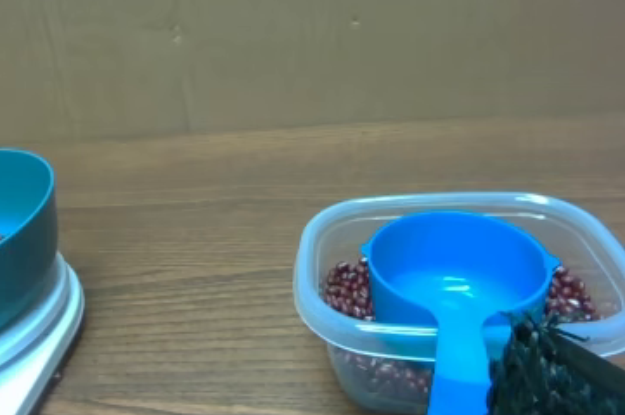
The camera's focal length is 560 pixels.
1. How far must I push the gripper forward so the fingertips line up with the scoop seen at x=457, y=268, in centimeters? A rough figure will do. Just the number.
19
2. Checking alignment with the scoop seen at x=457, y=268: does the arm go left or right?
right
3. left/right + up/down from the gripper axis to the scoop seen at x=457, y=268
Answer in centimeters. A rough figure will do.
right by 13 / down by 12
